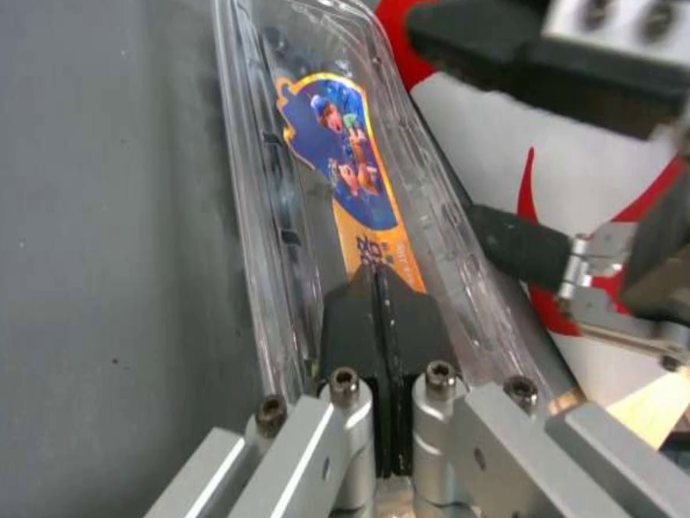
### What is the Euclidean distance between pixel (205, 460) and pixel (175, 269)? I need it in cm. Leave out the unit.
6.4

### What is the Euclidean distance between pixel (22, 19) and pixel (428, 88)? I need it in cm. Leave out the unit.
25.2

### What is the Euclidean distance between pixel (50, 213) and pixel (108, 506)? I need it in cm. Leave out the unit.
6.6

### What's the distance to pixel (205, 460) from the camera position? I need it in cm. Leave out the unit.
7.4

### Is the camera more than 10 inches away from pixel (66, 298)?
nope

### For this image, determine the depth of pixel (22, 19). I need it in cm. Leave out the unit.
13.6

